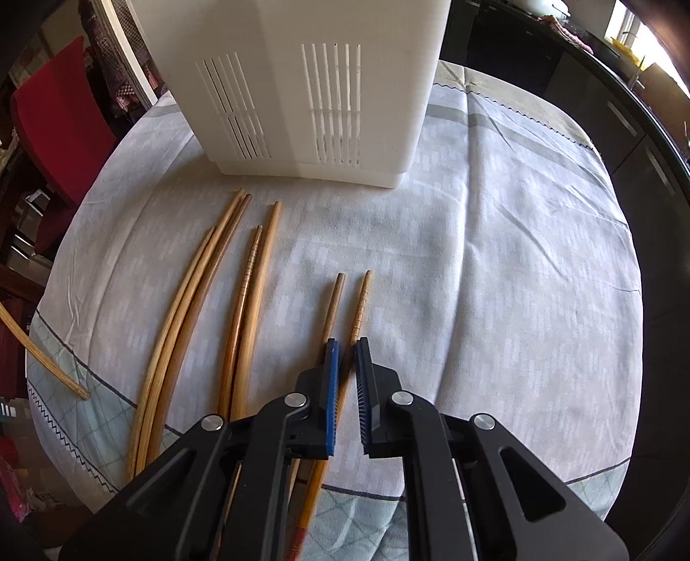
Question: Let me know the depth of the surface at 488,81.
Answer: Roughly 0.220 m.

Question: From where this photo was taken, how far away is the pale patterned cloth at 496,267?
Answer: Roughly 0.141 m.

Question: Order the surface at 240,369 and the holder at 301,86 by distance to the camera: which is closest?
Answer: The holder at 301,86.

Question: For the log: distance between the surface at 328,421 and the pale patterned cloth at 496,267?
Answer: Roughly 0.128 m.

Question: The surface at 513,271 is how far from the surface at 261,423?
Answer: Roughly 0.155 m.

Question: Less than 0.13 m between the lens and the surface at 328,421? Return a boolean.
Answer: True

